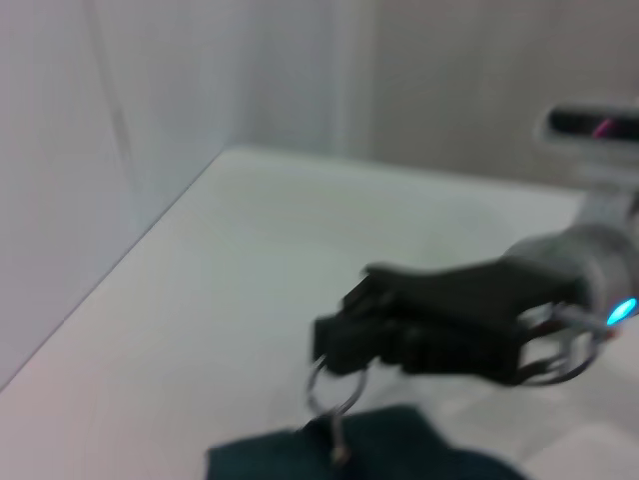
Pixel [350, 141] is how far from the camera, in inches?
about 55.8 in
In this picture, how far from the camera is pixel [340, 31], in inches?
about 45.8 in
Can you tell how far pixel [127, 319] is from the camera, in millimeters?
about 552 mm
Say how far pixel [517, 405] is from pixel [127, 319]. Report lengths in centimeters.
about 34.1 cm
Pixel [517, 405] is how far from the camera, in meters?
about 0.481 m
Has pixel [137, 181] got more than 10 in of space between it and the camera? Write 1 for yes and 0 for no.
1
